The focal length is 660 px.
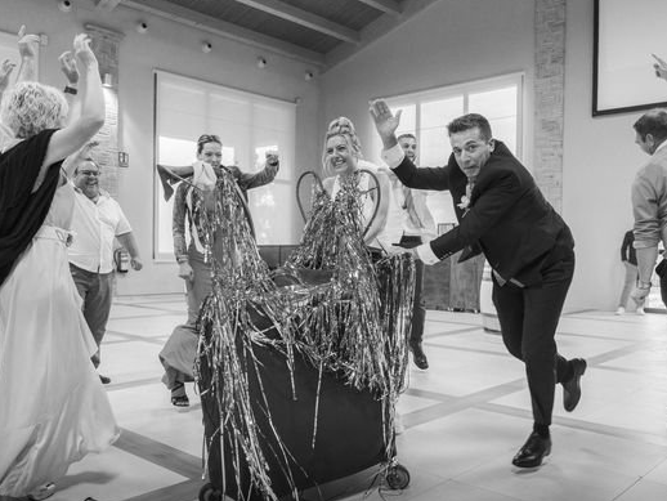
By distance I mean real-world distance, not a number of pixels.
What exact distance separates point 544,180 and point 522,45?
2288mm

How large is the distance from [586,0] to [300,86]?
603cm

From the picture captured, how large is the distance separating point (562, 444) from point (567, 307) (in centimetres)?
714

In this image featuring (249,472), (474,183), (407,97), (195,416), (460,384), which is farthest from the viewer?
(407,97)

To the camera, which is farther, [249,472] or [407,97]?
[407,97]

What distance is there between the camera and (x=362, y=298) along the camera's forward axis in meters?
2.09

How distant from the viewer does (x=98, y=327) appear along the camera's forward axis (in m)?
3.99

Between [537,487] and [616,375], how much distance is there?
2460mm

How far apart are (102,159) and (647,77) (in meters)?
8.15

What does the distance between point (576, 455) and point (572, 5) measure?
8956 millimetres

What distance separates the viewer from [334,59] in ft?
45.5

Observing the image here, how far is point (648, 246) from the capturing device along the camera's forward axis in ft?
9.57

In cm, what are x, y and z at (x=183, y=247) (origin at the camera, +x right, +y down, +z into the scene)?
(-82, -1, 361)

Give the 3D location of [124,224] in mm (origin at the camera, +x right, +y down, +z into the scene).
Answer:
(-1373, -168, 4317)

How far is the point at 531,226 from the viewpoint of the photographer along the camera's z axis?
2.44 m

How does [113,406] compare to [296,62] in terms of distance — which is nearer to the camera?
[113,406]

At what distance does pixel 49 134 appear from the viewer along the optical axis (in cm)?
207

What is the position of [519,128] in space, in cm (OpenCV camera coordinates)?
(302, -198, 1067)

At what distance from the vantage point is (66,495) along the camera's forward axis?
2198mm

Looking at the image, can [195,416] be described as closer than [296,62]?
Yes

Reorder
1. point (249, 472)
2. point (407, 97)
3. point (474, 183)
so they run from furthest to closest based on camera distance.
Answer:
1. point (407, 97)
2. point (474, 183)
3. point (249, 472)

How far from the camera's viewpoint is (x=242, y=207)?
2.07m

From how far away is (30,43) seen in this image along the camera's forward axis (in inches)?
99.5
